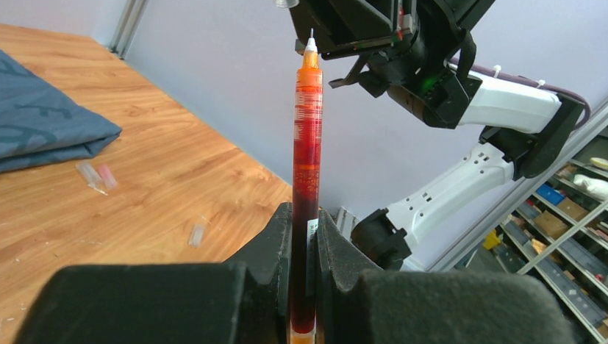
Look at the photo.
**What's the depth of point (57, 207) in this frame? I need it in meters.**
Roughly 0.35 meters from the viewpoint.

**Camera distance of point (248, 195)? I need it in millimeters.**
Close to 616 millimeters.

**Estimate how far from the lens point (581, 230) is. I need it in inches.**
Maybe 151 inches.

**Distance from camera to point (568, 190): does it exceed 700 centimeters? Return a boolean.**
false

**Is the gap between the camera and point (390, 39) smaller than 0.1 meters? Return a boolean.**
false

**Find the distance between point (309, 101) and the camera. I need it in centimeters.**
It's 11 centimeters away.

